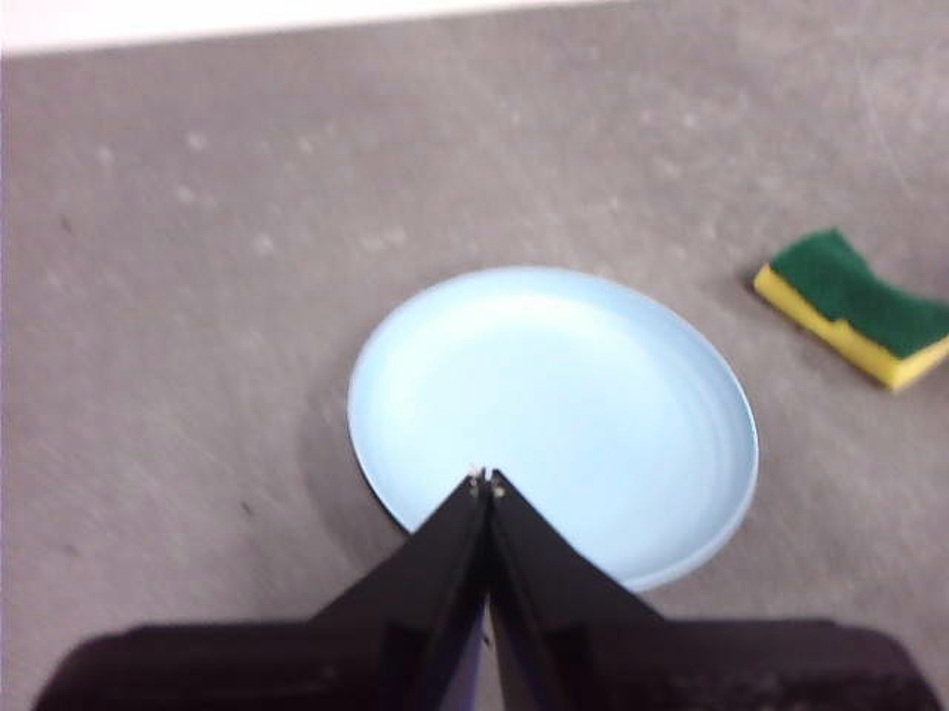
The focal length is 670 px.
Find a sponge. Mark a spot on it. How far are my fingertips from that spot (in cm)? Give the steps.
Where the fingertips would meet: pixel (485, 492), depth: about 13.3 cm
Sponge: pixel (857, 305), depth: about 39.4 cm
Forward = object depth - fingertip depth = 39.4 - 13.3 = 26.1 cm
Right of the fingertips: about 21.7 cm
Down from the fingertips: about -5.7 cm
Distance = sqrt(forward^2 + right^2 + down^2) = sqrt(26.1^2 + 21.7^2 + (-5.7)^2) = 34.4 cm
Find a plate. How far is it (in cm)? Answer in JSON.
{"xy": [552, 419], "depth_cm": 35.4}
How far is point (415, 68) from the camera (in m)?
0.647
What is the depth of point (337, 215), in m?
0.475
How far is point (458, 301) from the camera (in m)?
0.390
